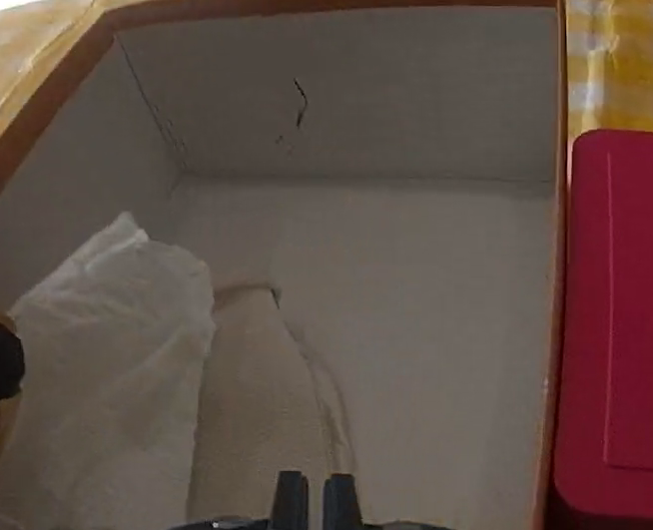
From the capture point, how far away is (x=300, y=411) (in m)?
0.292

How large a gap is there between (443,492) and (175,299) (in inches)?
4.61

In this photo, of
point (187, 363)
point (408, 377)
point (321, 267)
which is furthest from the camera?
point (321, 267)

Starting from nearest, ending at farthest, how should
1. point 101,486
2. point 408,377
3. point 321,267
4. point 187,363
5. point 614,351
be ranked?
point 614,351, point 101,486, point 187,363, point 408,377, point 321,267

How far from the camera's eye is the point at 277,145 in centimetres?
37.6

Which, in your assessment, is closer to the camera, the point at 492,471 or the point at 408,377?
the point at 492,471

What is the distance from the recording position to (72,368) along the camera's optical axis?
8.97 inches

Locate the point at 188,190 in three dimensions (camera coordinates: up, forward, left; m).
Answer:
(0.041, 0.402, 0.075)

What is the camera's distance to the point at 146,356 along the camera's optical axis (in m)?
0.239

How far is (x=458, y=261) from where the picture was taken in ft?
1.080

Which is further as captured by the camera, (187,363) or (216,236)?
(216,236)

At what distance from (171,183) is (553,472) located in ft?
1.001

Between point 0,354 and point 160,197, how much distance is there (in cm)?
19.7

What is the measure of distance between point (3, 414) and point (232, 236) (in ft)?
0.584

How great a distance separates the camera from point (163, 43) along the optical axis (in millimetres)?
342

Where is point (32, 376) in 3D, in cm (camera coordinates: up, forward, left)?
(-3.5, 22.2, 9.3)

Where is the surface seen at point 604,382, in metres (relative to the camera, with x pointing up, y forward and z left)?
(-0.024, 0.150, -0.059)

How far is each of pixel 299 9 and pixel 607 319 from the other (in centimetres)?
21.1

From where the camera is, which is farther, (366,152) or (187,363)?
(366,152)

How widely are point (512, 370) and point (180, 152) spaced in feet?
0.701

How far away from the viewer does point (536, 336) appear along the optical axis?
0.295 m

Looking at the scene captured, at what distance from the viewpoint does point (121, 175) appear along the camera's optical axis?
355 mm

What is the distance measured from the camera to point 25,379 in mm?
221
